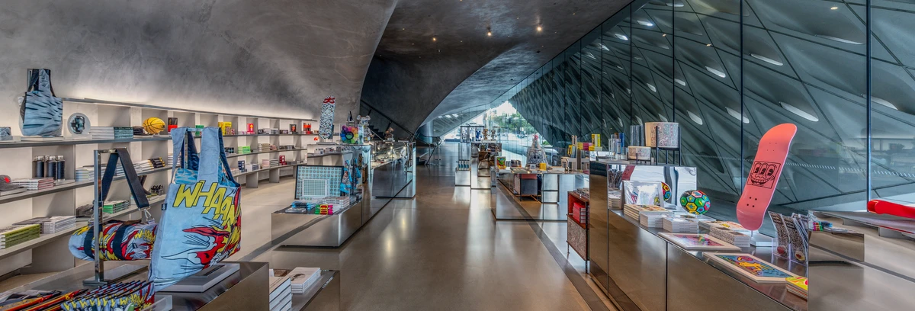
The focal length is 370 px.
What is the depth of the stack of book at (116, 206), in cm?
488.7
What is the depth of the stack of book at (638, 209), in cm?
290.4
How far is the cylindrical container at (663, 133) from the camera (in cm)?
318.8
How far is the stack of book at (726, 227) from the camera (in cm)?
258.2
